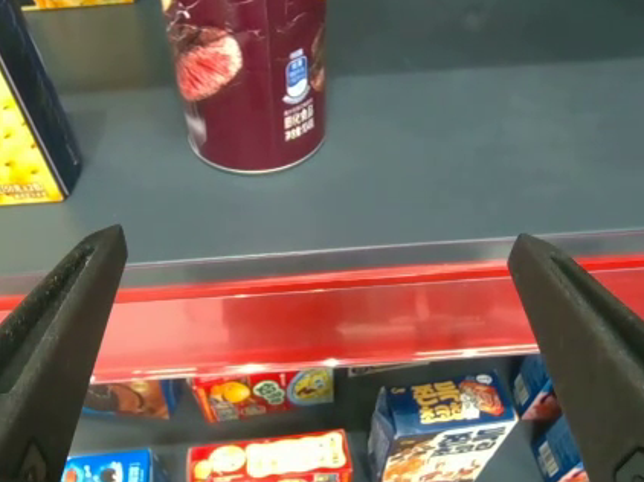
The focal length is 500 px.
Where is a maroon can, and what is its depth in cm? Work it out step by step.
Position in the image: (246, 80)
Edges: (177, 84), (325, 84)
Apparent size = 325 − 177 = 148 px
Real size ≈ 6.4 cm
Distance from the camera = focal length × real size / apparent size = 500 × 6.4 / 148 = 21.6 cm
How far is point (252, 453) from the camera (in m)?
0.463
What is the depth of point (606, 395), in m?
0.086
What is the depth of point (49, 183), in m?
0.221
